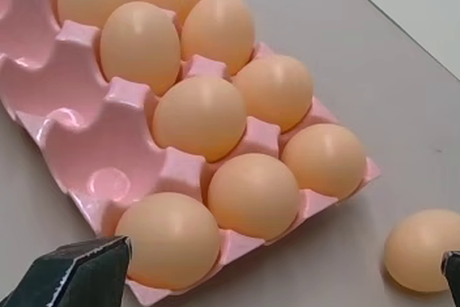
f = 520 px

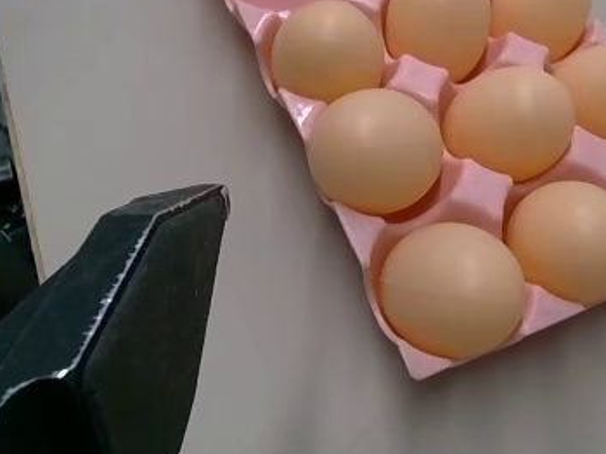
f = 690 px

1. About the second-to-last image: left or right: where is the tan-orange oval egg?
left
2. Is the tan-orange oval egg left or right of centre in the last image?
right
